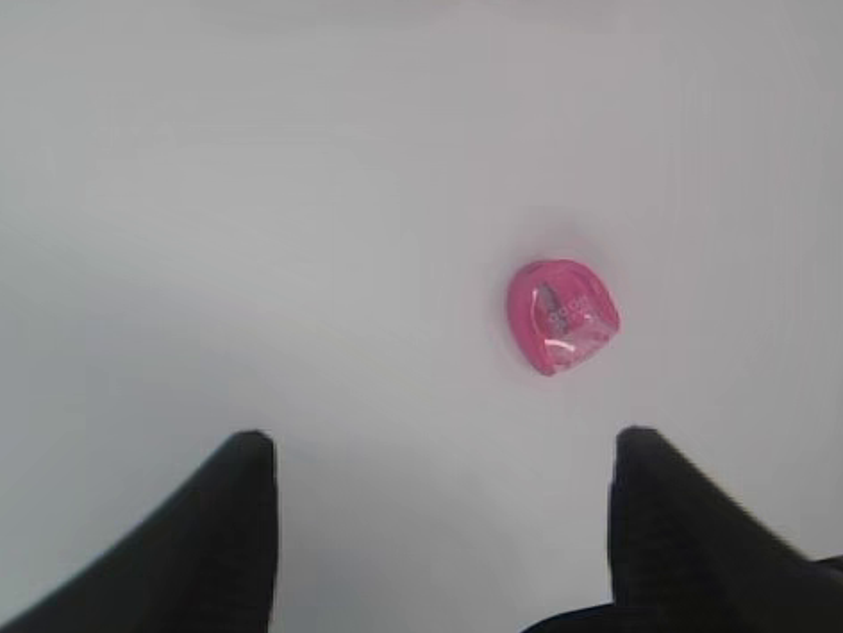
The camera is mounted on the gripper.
Q: Along the viewing direction, how far away is the pink pencil sharpener? In millimeters, please.
A: Approximately 323 mm.
Q: Set the gripper width for the pink pencil sharpener: how wide is it? In millimeters, please.
A: Approximately 39 mm.
